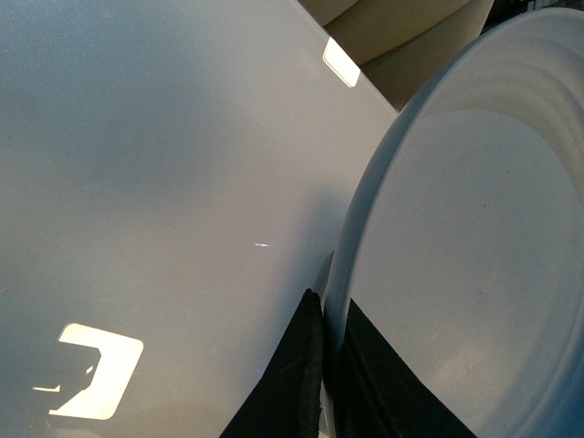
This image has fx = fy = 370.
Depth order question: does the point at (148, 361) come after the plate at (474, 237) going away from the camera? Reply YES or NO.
YES
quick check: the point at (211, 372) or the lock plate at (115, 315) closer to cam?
I can't spot any lock plate.
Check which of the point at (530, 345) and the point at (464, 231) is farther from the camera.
The point at (530, 345) is more distant.
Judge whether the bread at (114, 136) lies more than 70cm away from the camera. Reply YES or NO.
I can't tell, because I don't see any bread.
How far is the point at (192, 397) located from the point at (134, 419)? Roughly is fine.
approx 6cm
